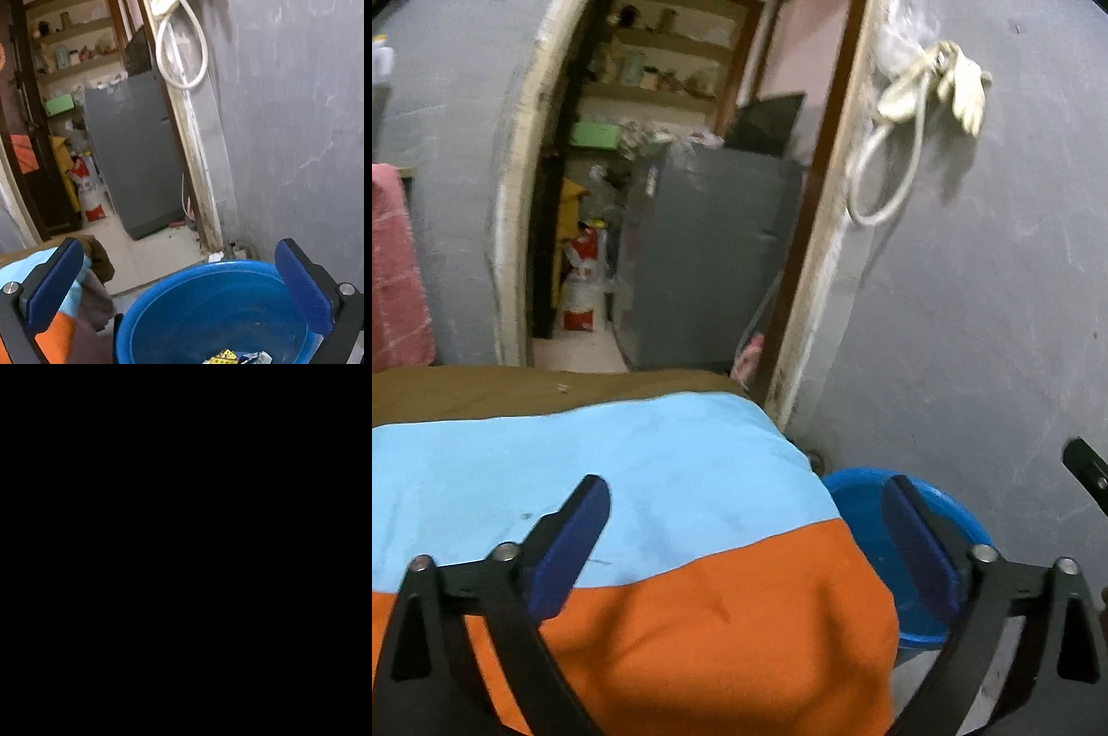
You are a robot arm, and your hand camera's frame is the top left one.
What's the depth of the hose near [204, 44] in this frame in centimetres? Leave out the unit.
63.3

Measured from the camera, is the grey fridge near [130, 155] farther than the blue plastic bucket near [207, 302]? Reply YES or NO.
YES.

Would you say pixel [269, 225] or the open doorway near [89, 129] is farther from the camera?
open doorway near [89, 129]

